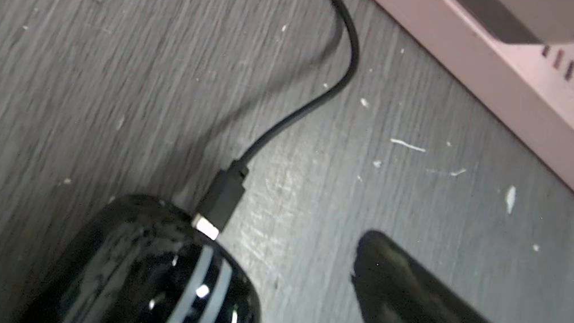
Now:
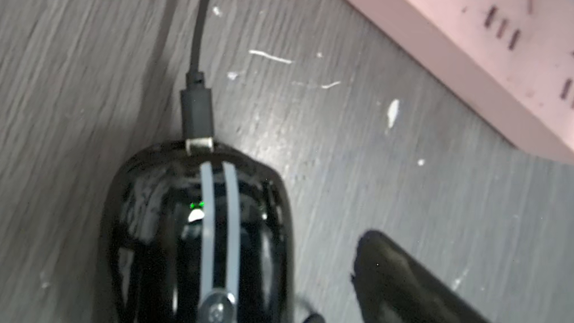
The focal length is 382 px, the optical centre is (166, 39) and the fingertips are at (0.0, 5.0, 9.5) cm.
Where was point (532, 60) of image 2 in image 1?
out of view
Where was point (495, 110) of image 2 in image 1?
out of view
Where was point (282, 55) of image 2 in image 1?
[418, 144]
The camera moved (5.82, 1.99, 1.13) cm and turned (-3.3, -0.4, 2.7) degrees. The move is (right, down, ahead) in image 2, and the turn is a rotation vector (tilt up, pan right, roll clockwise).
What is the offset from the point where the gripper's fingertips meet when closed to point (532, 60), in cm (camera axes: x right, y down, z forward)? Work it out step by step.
In image 1: out of view, so can't triangulate
Estimated depth ~ 13.1 cm
Right of the camera = (x - centre x) * depth / focal length = (532 - 166) * 13.1 / 382 = 12.6 cm
Down from the camera = (y - centre y) * depth / focal length = (60 - 39) * 13.1 / 382 = 0.7 cm
From the fingertips = (right, down, depth) - fingertips = (12.6, 0.7, 13.1) - (0.0, 5.0, 9.5) = (12.6, -4.3, 3.6) cm
Between the fingers? no
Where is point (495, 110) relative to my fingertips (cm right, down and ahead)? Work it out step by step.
In image 1: out of view, so can't triangulate
Estimated depth ~ 14.6 cm
Right of the camera = (x - centre x) * depth / focal length = (495 - 166) * 14.6 / 382 = 12.6 cm
Down from the camera = (y - centre y) * depth / focal length = (110 - 39) * 14.6 / 382 = 2.7 cm
From the fingertips = (right, down, depth) - fingertips = (12.6, 2.7, 14.6) - (0.0, 5.0, 9.5) = (12.6, -2.3, 5.1) cm
Between the fingers? no
